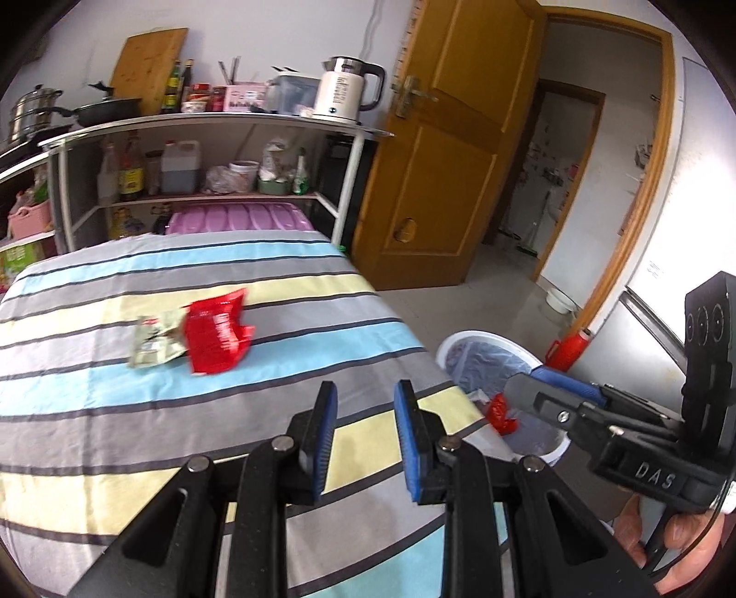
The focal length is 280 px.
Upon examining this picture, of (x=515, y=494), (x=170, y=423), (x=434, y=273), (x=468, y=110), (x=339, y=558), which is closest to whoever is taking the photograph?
(x=515, y=494)

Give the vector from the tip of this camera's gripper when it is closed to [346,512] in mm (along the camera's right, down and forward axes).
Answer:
(-11, 92, 20)

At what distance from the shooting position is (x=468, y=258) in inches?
61.96

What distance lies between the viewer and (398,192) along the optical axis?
3.562 ft

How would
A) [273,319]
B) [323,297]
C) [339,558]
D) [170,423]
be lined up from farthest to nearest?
[323,297]
[273,319]
[170,423]
[339,558]

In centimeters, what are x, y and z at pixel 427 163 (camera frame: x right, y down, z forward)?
(26.6, -63.8, 104.4)

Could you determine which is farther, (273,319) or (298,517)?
(273,319)

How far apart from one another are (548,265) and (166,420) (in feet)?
8.97

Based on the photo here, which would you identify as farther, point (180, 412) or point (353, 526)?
point (180, 412)

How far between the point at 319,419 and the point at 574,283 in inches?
103.46

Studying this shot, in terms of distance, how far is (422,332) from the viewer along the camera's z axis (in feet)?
4.01

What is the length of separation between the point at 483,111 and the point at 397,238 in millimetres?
763

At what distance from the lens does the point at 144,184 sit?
30.92 inches

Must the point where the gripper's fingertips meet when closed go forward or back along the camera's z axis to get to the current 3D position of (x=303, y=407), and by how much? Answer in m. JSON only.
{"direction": "forward", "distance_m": 0.080}

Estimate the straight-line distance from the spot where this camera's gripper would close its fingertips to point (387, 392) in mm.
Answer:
120

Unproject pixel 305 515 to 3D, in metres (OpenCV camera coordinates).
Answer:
(-0.037, 0.125, 0.142)

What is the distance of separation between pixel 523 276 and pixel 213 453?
8.905 feet

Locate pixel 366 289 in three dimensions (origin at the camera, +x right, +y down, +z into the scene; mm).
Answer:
(4, -34, 373)

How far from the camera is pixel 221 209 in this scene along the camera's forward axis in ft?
3.27

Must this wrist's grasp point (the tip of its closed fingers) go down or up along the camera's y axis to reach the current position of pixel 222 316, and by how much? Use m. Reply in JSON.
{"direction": "up", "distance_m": 0.034}

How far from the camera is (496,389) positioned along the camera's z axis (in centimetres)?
47.8

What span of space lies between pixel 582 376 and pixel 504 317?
40.51 inches

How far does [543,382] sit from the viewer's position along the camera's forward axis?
0.398 feet

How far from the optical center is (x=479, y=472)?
0.06 metres

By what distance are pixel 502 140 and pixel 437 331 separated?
104.7 centimetres

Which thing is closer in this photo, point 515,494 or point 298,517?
point 515,494

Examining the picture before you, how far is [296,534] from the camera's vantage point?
0.13 meters
